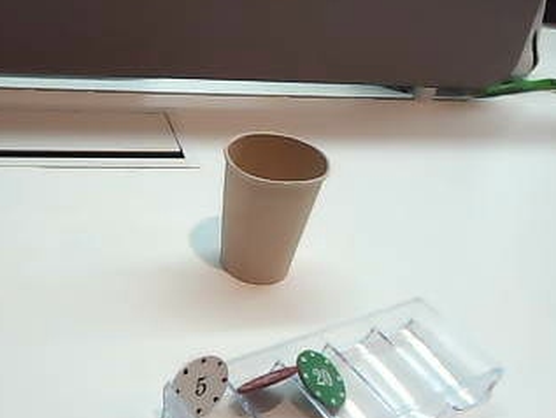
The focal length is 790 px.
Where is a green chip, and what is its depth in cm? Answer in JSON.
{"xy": [320, 378], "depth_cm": 48.0}
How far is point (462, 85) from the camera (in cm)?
91.1
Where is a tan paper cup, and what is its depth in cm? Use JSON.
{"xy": [269, 204], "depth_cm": 53.5}
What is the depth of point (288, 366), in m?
0.49
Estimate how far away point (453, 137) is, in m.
0.85
